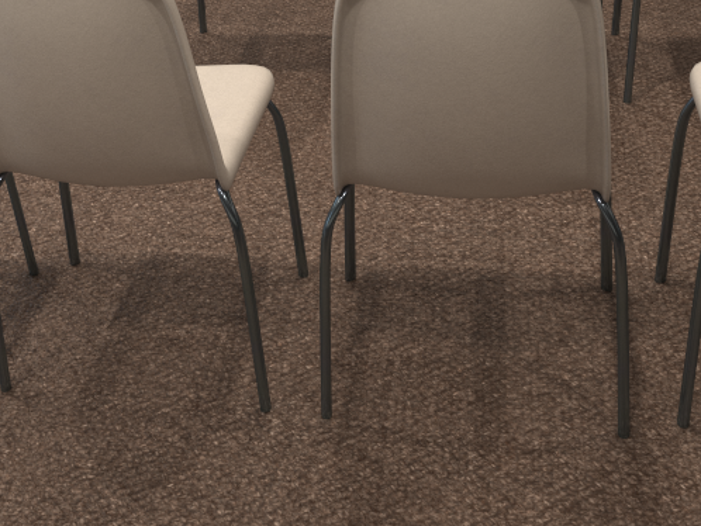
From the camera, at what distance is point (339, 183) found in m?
2.03

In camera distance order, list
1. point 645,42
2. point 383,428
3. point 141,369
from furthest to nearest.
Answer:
point 645,42, point 141,369, point 383,428

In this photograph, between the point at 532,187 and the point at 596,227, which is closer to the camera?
the point at 532,187

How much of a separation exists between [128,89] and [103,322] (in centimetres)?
76

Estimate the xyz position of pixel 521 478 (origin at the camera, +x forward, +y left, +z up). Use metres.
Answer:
(2.15, -0.27, -0.35)

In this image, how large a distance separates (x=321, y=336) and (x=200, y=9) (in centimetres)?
175

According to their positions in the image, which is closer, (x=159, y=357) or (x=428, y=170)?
(x=428, y=170)

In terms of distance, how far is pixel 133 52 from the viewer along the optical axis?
6.07 feet

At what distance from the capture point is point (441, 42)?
176 centimetres

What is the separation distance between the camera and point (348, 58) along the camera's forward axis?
1.84m

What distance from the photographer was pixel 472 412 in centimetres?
228

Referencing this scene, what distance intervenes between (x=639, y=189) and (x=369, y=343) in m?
0.80

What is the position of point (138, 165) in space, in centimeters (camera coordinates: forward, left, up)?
(202, 35, 16)

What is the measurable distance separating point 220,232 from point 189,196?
183 millimetres

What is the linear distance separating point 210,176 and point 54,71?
34 centimetres

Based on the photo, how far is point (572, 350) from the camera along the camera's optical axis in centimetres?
241

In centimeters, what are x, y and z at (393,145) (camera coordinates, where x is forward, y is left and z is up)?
(192, -7, 18)

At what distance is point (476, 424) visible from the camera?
88.7 inches

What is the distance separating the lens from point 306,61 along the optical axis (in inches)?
137

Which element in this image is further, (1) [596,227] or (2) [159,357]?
(1) [596,227]

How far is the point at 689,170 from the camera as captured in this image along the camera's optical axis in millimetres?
2909

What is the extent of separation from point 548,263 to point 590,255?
0.30ft

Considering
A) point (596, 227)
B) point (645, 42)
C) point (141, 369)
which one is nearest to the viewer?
point (141, 369)
